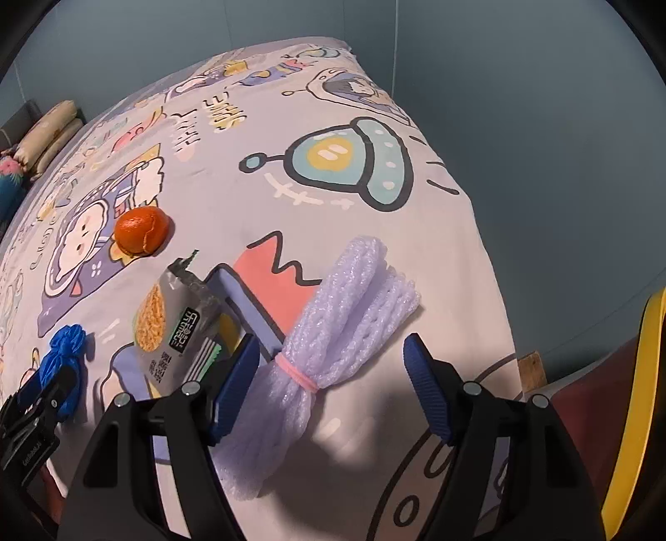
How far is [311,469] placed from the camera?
0.332ft

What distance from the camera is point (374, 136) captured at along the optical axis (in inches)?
9.79

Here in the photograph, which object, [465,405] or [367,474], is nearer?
[465,405]

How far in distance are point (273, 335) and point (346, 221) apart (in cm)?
9.3

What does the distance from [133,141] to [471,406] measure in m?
0.59

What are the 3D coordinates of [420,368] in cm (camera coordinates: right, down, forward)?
(3.5, 3.9, 9.2)

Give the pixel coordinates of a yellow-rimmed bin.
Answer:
(641,395)

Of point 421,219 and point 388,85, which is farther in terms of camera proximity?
point 388,85

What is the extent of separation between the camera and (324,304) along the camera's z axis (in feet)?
0.37

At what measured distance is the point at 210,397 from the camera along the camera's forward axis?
6.9cm

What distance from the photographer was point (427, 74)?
76.5 centimetres

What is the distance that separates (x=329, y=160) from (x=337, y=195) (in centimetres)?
5.1

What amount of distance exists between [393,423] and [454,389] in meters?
0.05

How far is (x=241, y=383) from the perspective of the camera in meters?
0.09

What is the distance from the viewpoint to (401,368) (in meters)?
0.13

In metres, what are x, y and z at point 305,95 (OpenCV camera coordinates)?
(-0.041, -0.265, 0.320)

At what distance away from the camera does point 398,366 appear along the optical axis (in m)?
0.13

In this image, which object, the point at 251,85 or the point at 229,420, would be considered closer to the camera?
the point at 229,420
